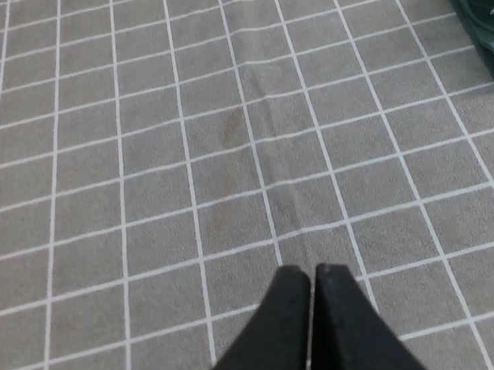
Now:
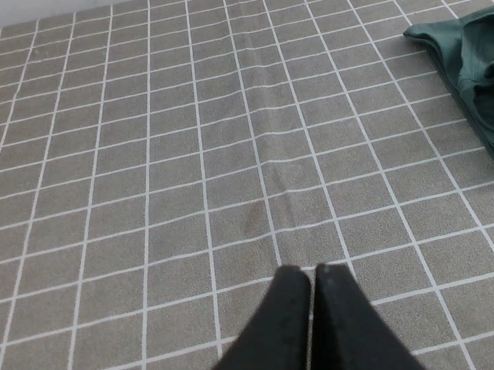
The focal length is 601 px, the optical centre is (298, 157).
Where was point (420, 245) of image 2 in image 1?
[405, 158]
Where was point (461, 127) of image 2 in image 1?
[450, 22]
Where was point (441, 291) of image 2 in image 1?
[425, 204]
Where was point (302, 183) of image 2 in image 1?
[282, 86]
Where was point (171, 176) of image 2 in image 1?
[141, 78]
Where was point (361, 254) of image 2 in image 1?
[345, 166]
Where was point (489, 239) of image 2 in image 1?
[474, 148]
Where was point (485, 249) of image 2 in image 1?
[470, 160]
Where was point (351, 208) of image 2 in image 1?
[334, 115]
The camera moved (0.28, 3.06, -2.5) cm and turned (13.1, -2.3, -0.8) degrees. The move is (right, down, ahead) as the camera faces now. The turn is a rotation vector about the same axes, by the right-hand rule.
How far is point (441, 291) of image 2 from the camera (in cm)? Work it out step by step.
Same point in image 1: (425, 204)
Lens distortion: small
With the camera's turn undone = (425, 204) rotated by (-13.1, 2.3, 0.8) degrees = (455, 351)
Disparity in y = 351 − 291 = 60 px
Pixels from centre = 351 − 157 = 194 px
Depth = (focal length × move down − pixels from centre × move ahead) ÷ disparity = (601 × 3.06 − 194 × (-2.5)) ÷ 60 = (1839.06 − (-485)) ÷ 60 = 2324.06 ÷ 60 = 38.7 cm
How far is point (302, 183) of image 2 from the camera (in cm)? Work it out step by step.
Same point in image 1: (282, 86)
Lens distortion: small
With the camera's turn undone = (282, 86) rotated by (-13.1, 2.3, 0.8) degrees = (306, 224)
Disparity in y = 224 − 183 = 41 px
Pixels from centre = 224 − 157 = 67 px
Depth = (focal length × move down − pixels from centre × move ahead) ÷ disparity = (601 × 3.06 − 67 × (-2.5)) ÷ 41 = (1839.06 − (-167.5)) ÷ 41 = 2006.56 ÷ 41 = 48.9 cm
